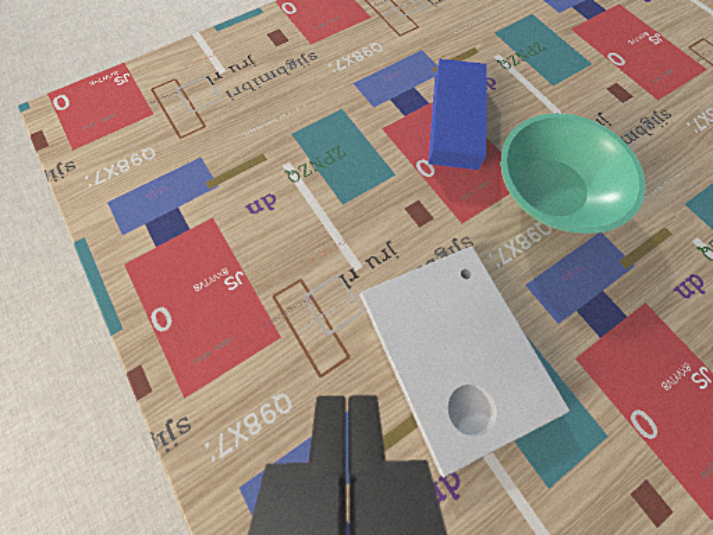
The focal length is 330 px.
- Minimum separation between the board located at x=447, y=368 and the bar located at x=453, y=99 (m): 0.060
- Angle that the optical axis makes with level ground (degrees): 70
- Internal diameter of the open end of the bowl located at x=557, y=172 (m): 0.075
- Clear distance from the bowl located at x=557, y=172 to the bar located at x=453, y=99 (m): 0.010
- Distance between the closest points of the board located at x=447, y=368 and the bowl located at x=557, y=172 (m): 0.034
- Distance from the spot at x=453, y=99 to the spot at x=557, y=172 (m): 0.083
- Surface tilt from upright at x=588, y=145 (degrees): 43
